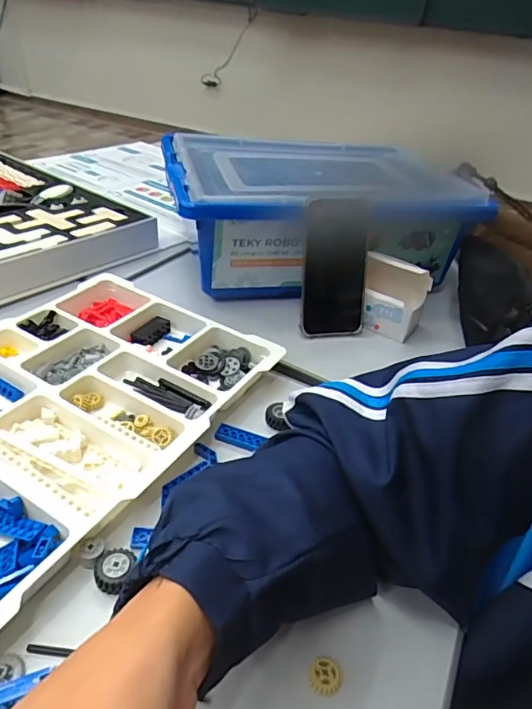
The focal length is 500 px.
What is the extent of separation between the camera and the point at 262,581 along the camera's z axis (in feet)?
0.764

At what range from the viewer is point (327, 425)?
363 millimetres

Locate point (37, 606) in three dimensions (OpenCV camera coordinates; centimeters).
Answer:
(-15.1, 16.6, 33.0)

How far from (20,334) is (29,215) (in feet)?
0.945

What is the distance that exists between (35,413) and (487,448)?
37.2 centimetres

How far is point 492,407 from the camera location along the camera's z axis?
0.281 meters

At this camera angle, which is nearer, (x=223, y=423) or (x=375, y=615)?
(x=375, y=615)

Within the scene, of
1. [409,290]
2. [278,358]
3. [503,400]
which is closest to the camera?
[503,400]

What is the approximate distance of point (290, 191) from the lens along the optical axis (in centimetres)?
63.6

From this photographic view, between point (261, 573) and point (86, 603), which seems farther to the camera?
point (86, 603)

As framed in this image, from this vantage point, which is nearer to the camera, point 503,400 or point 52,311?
point 503,400

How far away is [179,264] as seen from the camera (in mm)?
753

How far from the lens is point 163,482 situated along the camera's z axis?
41.5 centimetres

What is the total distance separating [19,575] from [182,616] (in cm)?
17.8

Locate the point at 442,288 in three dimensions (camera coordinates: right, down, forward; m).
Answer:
(0.253, -0.094, 0.716)

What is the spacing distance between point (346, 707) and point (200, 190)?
0.514 metres

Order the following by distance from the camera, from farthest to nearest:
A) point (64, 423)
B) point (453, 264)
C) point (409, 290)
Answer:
point (453, 264), point (409, 290), point (64, 423)

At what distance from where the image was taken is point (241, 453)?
45.2 centimetres

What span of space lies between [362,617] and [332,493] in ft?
0.350

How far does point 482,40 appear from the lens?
71.91 inches

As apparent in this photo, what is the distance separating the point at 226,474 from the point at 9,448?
0.696ft

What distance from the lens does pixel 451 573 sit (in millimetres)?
321

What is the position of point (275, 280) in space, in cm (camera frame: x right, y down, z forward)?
(1.3, -9.7, 65.4)
